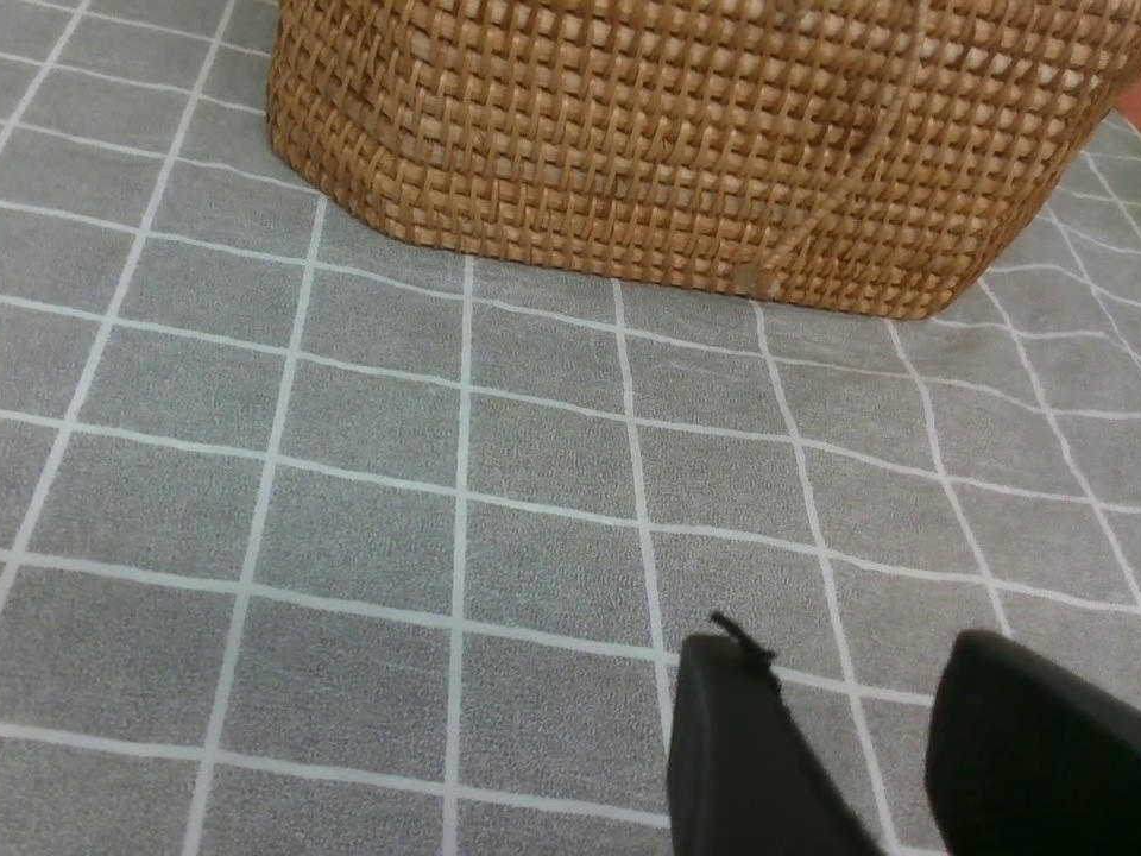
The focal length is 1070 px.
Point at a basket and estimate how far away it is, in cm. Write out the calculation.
Position in the image: (801, 152)
Opposite edges: (285, 159), (1070, 159)
Span in pixels = 1070 - 285 = 785 px
Actual span ≈ 24.0 cm
Distance = focal length · actual span / span in pixels = 1070 · 24.0 / 785 = 32.7 cm
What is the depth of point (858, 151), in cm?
31.3
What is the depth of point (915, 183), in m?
0.323
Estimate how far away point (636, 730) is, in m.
0.234
